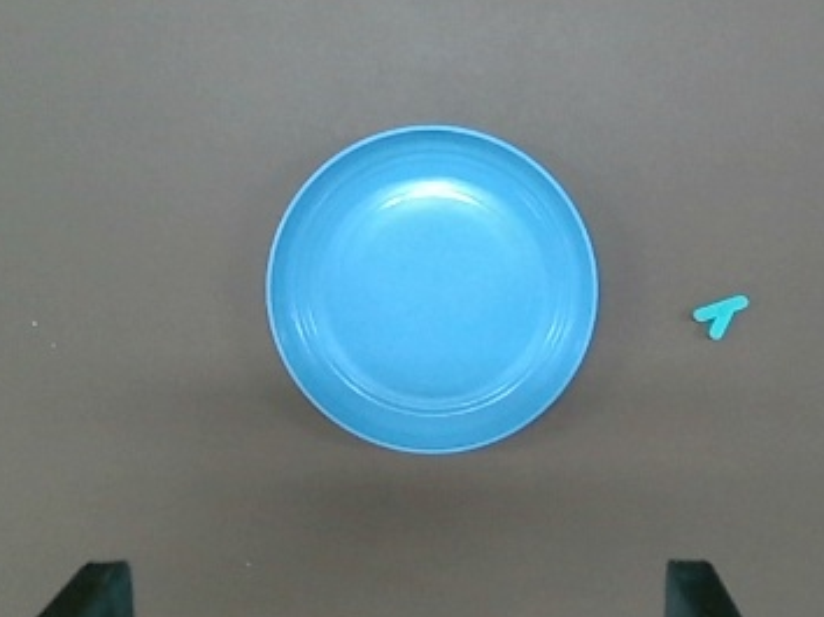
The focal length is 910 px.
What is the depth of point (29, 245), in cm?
55.7
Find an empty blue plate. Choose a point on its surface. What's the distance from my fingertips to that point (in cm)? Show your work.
Where the fingertips would meet: pixel (402, 579), depth ≈ 16.4 cm
Empty blue plate: pixel (431, 287), depth ≈ 55.8 cm
Ahead = object depth − fingertip depth = 55.8 − 16.4 = 39.4 cm
Right of the fingertips ≈ -0.6 cm
Down from the fingertips ≈ -3.2 cm
Straight-line distance = √(ahead² + right² + down²) = √(39.4² + (-0.6)² + (-3.2)²) = 39.5 cm
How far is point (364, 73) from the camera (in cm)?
55.5
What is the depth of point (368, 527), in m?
0.572
